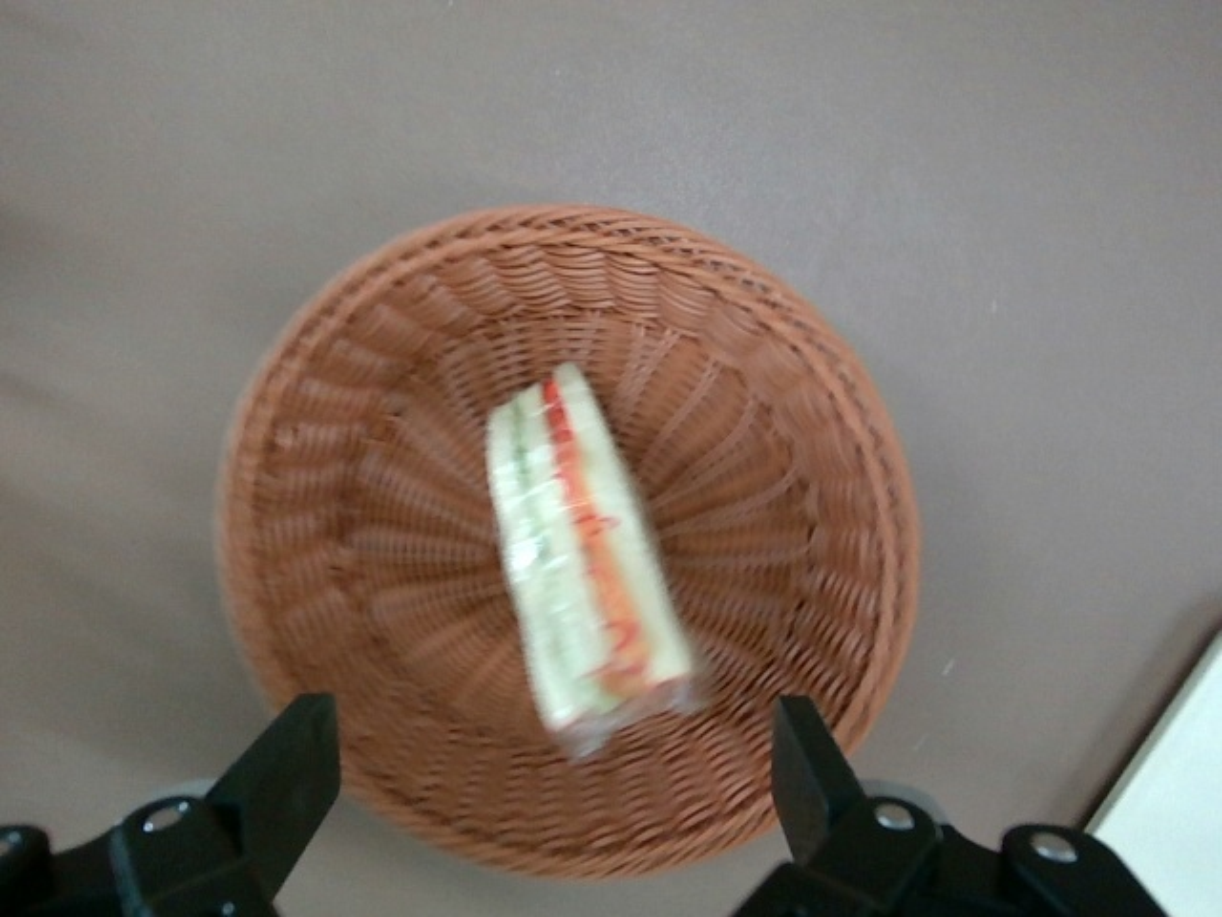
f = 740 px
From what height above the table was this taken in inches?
roughly 13.5 in
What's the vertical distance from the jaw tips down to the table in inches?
roughly 7.7 in
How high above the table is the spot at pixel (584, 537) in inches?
roughly 3.6 in
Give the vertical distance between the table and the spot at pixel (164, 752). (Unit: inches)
roughly 0.0 in
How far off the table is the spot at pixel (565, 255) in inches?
roughly 1.7 in
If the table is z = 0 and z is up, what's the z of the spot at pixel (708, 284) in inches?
roughly 2.1 in
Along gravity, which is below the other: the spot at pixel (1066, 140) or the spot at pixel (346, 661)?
the spot at pixel (1066, 140)
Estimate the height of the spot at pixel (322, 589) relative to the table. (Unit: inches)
roughly 1.0 in
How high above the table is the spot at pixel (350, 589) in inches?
roughly 0.7 in
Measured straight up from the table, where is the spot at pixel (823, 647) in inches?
roughly 1.3 in
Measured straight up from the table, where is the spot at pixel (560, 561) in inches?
roughly 3.9 in
